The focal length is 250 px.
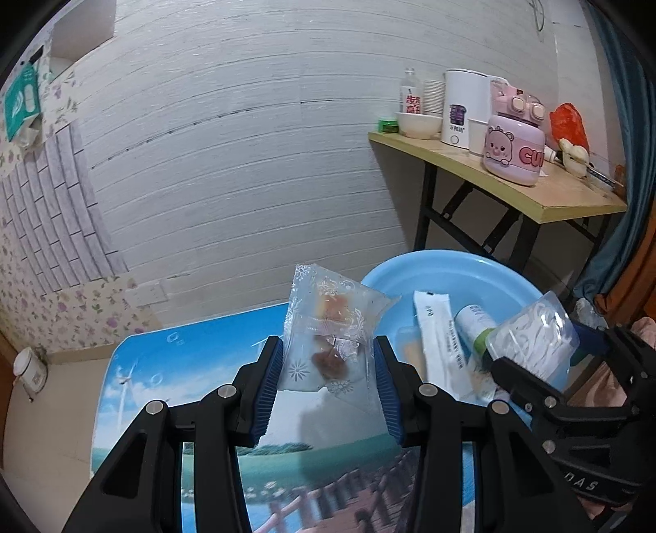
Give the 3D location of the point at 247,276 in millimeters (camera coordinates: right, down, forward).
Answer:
(-284, -4, 874)

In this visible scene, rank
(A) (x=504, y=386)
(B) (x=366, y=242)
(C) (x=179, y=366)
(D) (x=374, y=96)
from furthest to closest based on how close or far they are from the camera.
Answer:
(B) (x=366, y=242), (D) (x=374, y=96), (C) (x=179, y=366), (A) (x=504, y=386)

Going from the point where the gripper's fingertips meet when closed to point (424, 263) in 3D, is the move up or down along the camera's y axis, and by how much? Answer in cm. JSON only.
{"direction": "up", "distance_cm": 5.4}

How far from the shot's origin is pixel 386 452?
0.683 ft

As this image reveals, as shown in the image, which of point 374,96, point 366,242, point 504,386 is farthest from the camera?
point 366,242

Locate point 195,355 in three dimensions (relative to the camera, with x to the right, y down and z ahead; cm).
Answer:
(-19.2, 11.3, 32.0)

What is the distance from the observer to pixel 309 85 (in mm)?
546

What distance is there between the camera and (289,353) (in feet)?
0.40

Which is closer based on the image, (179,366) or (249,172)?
(179,366)

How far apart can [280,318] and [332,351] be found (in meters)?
0.26

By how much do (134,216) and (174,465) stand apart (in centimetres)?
84.3

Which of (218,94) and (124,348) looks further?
(218,94)

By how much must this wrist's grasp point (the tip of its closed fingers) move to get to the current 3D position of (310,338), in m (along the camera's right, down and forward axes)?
(-0.008, -0.003, -0.003)

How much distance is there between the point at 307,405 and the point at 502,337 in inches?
8.60

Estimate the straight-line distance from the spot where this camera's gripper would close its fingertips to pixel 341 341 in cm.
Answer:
0.9

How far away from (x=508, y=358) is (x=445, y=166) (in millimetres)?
408

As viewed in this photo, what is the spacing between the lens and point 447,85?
0.45m

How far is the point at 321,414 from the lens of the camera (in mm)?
251

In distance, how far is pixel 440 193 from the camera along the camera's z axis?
2.479ft

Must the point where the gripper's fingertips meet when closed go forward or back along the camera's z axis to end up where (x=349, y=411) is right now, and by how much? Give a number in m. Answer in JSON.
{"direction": "forward", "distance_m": 0.121}

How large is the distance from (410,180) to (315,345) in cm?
83.3

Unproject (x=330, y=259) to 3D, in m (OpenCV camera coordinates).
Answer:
(0.012, -0.068, 0.925)

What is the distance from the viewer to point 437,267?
1.061 ft

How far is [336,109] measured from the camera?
608 millimetres

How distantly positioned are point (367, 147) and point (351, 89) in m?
0.19

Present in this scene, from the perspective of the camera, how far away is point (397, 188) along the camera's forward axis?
0.82 metres

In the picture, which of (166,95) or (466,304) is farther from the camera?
(166,95)
